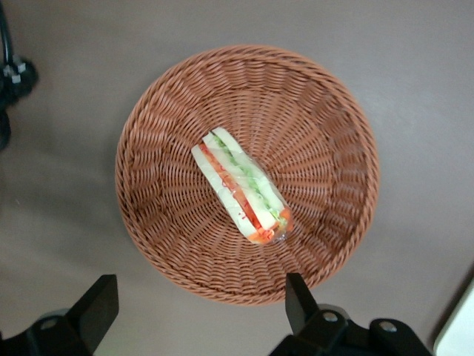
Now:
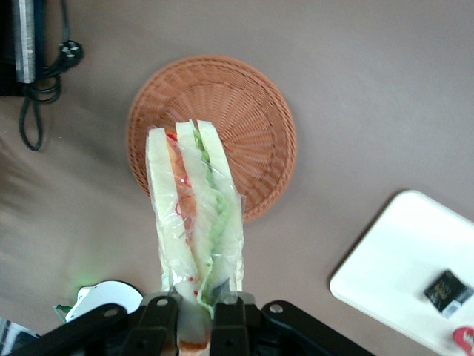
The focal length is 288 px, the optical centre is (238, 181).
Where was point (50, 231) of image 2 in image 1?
hidden
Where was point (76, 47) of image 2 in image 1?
[25, 67]
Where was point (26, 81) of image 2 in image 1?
out of view
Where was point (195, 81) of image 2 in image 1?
[208, 90]
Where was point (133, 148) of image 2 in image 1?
[129, 203]
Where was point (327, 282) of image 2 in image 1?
[430, 348]
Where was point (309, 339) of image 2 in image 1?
on the gripper
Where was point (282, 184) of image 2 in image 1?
[363, 223]
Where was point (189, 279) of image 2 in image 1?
moved
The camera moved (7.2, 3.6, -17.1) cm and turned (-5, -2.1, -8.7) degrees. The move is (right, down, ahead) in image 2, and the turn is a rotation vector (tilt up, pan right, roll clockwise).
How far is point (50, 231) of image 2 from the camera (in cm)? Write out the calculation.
Match in image 1: hidden, so can't triangulate
Depth ≈ 63.4 cm
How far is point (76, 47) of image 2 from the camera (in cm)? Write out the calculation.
Match in image 1: (25, 67)
Lens distortion: small
Corrected for the turn = (25, 67) rotated by (5, 2.1, 8.7) degrees = (54, 9)
Shift in y = 9 - 47 = -38 px
Pixels from centre = 9 - 181 = -172 px
Depth = (focal length * move down - pixels from centre * move ahead) / shift = (288 * 3.6 - (-172) * (-17.1)) / (-38) = (1036.8 - 2941.2) / (-38) = -1904.4 / (-38) = 50.1 cm
